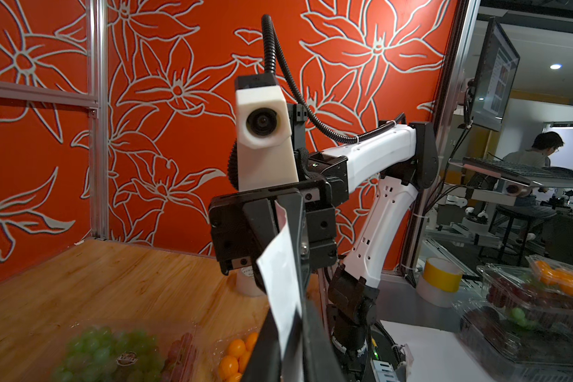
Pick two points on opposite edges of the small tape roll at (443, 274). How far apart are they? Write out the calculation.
True size ≈ 8.1 cm
Opposite edges: (438, 287), (447, 260)
Size in pixels = sqrt((447 - 438)^2 + (287 - 260)^2) = 28 px
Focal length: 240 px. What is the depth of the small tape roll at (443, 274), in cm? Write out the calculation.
Depth = focal length * true size / size in pixels = 240 * 8.1 / 28 = 69.4 cm
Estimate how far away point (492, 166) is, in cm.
55.8
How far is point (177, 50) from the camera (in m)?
0.72
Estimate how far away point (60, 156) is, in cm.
65.2
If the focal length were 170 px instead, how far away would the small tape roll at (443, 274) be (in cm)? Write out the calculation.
Depth = focal length * true size / size in pixels = 170 * 8.1 / 28 = 49.2 cm
